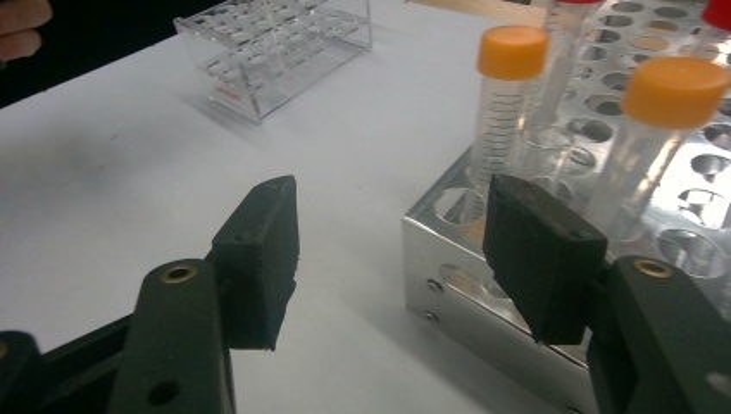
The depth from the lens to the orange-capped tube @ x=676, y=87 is 91 mm.
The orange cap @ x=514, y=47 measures 20 mm across.
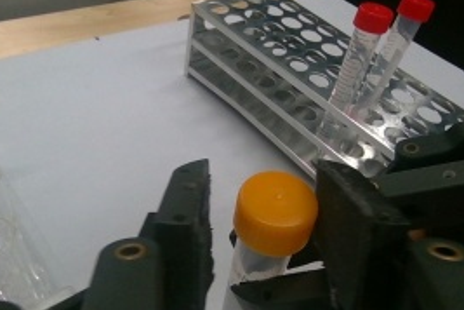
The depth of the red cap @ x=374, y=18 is 221 mm.
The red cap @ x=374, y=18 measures 19 mm across.
